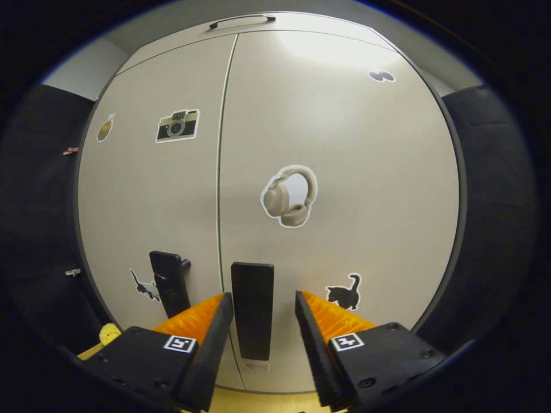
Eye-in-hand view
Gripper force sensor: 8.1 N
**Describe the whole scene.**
A wide-angle view shows a pale cabinet with a vertical seam, dark handles and several stickers on its front. Two orange-and-black gripper fingers with square markers reach in from the bottom. Dark surfaces stand on either side of the cabinet.

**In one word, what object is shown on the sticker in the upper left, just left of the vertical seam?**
Camera

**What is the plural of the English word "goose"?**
The plural of "goose" is "geese".

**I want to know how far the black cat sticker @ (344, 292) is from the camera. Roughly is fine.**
15 centimeters

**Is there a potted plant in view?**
No, there is no potted plant in view.

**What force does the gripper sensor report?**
8.1 N

